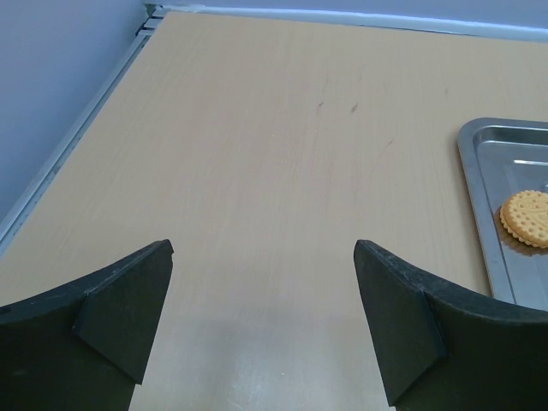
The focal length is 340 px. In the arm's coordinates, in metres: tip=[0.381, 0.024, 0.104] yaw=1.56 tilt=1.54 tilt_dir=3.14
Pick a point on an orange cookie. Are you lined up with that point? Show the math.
Orange cookie: at (524, 213)
Where the gripper would land if it went straight down: (269, 315)
Gap right in the image ≈ 0.189 m
Gap up in the image ≈ 0.070 m
Image right, in the arm's axes = (cos(yaw), sin(yaw)) = (cos(1.56), sin(1.56)) = (0.011, 1.000)
Image up, in the arm's axes = (-sin(yaw), cos(yaw)) = (-1.000, 0.011)
Move = gap right × image right + gap up × image up = 0.189 × (0.011, 1.000) + 0.070 × (-1.000, 0.011) = (-0.068, 0.190) m
Goal = tip + move = (0.381, 0.024) + (-0.068, 0.190) = (0.313, 0.214) m
Distance to move = √((-0.068)² + 0.190²) = 0.202 m
Lined up (within 0.02 m)? 0.202 ≥ 0.02, so no
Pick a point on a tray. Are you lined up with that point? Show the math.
Tray: at (503, 151)
Where the gripper would land if it went straight down: (269, 315)
Gap right in the image ≈ 0.207 m
Gap up in the image ≈ 0.145 m
Image right, in the arm's axes = (cos(yaw), sin(yaw)) = (cos(1.56), sin(1.56)) = (0.011, 1.000)
Image up, in the arm's axes = (-sin(yaw), cos(yaw)) = (-1.000, 0.011)
Move = gap right × image right + gap up × image up = 0.207 × (0.011, 1.000) + 0.145 × (-1.000, 0.011) = (-0.143, 0.209) m
Goal = tip + move = (0.381, 0.024) + (-0.143, 0.209) = (0.238, 0.233) m
Distance to move = √((-0.143)² + 0.209²) = 0.253 m
Lined up (within 0.02 m)? 0.253 ≥ 0.02, so no
